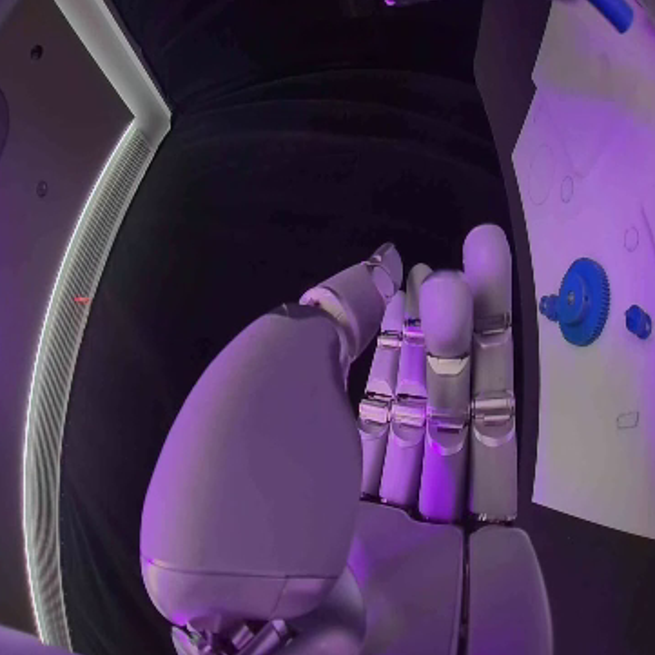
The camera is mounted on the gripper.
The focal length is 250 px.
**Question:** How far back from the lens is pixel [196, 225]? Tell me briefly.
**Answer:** Roughly 82.9 centimeters.

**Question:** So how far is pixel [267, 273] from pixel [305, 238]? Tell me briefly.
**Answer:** Roughly 13.1 centimeters.

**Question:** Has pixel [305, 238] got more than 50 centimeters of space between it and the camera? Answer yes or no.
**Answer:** Yes.

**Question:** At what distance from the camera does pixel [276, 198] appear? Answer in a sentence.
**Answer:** I'd estimate 74.4 centimeters.

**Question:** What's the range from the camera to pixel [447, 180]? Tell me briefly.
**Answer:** Roughly 61.5 centimeters from the viewpoint.

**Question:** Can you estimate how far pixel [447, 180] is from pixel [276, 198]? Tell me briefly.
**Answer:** Close to 51.8 centimeters.

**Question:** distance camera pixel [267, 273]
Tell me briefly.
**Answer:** 67.3 centimeters from the camera.

